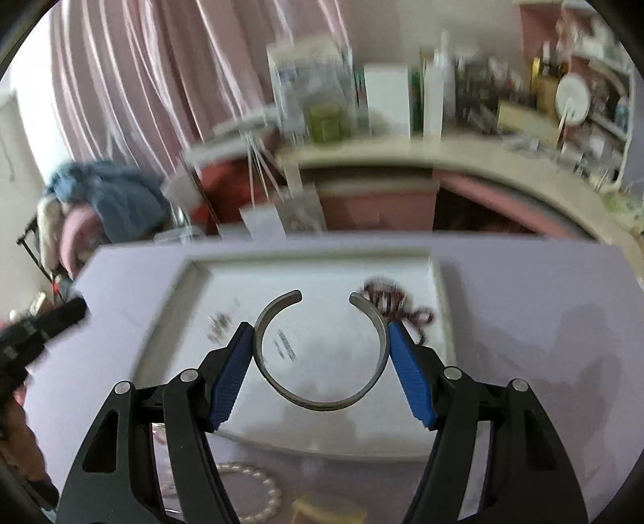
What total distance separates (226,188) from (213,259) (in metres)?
0.410

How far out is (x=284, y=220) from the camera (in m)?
0.577

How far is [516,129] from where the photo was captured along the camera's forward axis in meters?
0.491

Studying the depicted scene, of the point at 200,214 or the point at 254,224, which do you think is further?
the point at 200,214

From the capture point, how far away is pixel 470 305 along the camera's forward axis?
0.689 feet

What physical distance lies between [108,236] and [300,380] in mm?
991

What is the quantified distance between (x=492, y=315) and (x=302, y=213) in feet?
1.642

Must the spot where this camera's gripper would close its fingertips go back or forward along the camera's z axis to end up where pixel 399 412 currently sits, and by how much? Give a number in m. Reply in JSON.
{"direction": "forward", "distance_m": 0.030}

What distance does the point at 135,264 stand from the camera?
370 millimetres

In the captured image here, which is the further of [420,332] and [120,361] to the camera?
[120,361]

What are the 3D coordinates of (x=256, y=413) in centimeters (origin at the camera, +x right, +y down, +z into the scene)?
(-5.5, 12.7, 17.6)

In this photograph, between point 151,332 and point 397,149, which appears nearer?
point 151,332

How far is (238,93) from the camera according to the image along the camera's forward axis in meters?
0.713

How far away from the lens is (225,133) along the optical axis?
58.0cm

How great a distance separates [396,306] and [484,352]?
0.096 meters

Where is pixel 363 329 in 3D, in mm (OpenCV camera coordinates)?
(38, 61, 217)

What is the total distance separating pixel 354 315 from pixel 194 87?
1.000 meters

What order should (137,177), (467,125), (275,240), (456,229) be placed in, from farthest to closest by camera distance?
(137,177) → (456,229) → (467,125) → (275,240)

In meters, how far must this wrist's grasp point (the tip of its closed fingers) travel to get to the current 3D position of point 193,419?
0.086

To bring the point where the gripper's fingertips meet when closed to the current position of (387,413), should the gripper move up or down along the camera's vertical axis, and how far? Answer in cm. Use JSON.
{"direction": "down", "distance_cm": 8.0}

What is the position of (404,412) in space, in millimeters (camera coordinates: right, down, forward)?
(63, 115, 158)

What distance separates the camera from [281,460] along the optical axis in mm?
146

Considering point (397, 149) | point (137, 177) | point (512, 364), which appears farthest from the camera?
point (137, 177)

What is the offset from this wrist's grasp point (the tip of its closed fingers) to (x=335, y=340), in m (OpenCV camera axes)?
(0.011, 0.034, 0.085)

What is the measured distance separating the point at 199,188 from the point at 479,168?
27.38 inches

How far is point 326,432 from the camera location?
0.158 metres

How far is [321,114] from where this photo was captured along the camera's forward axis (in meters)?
0.515
